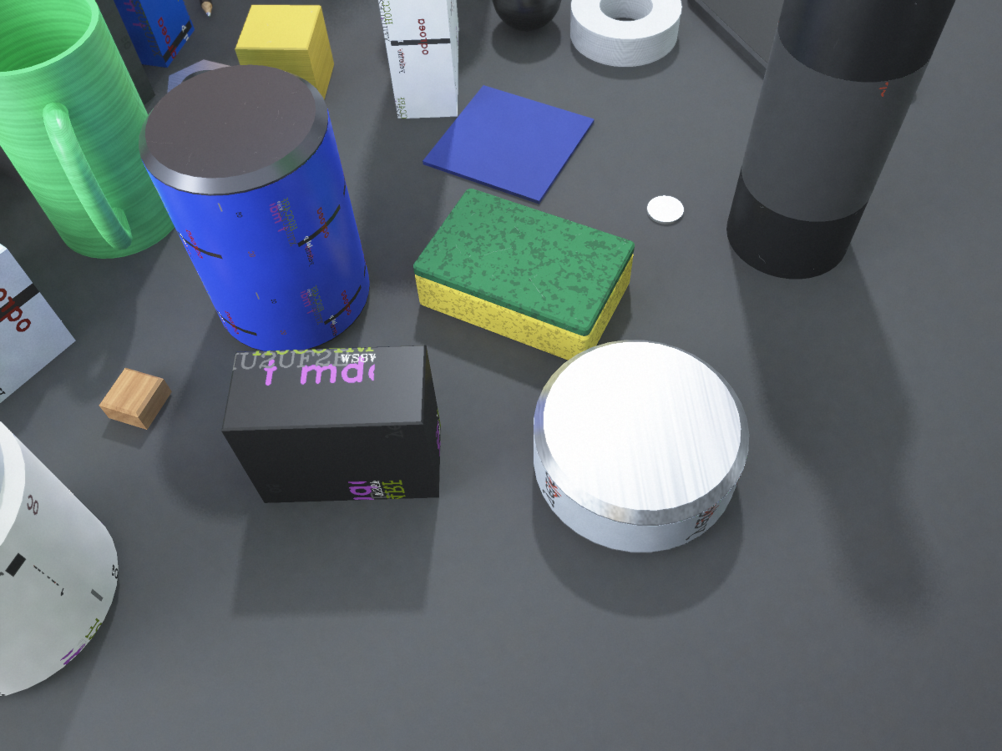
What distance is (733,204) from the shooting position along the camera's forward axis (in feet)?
1.408

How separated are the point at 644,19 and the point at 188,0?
299 mm

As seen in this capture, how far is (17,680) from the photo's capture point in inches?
12.42

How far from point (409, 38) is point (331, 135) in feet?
0.448

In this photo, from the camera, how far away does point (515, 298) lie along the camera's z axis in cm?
38.8

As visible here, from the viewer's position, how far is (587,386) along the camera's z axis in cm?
35.3

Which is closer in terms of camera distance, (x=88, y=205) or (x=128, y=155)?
(x=88, y=205)

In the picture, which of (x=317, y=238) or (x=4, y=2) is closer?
(x=317, y=238)

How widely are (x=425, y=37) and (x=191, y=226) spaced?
184 millimetres

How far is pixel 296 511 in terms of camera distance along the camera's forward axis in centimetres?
36.6

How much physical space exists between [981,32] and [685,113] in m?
0.196

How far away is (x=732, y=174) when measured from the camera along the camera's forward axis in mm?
467

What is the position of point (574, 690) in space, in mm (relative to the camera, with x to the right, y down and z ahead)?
(27, 116, 321)

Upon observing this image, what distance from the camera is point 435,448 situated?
0.358 meters

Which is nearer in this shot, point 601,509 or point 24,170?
point 601,509

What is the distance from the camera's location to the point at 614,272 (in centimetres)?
39.4

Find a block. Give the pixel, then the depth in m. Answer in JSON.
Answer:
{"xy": [135, 398], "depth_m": 0.384}

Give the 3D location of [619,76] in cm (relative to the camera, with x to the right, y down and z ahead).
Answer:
(7.0, -17.7, 51.6)
